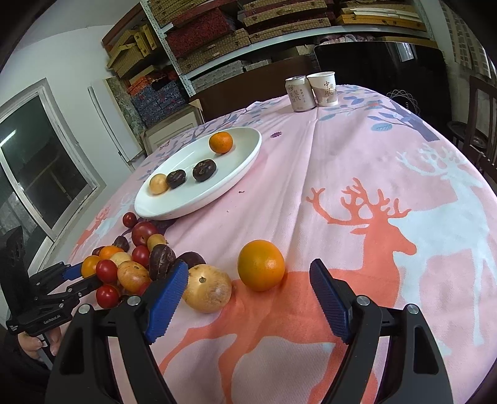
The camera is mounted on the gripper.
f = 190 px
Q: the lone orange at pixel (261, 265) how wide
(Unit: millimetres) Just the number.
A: 36
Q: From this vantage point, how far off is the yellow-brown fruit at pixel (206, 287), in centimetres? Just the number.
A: 13
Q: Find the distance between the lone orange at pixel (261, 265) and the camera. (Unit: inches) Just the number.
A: 5
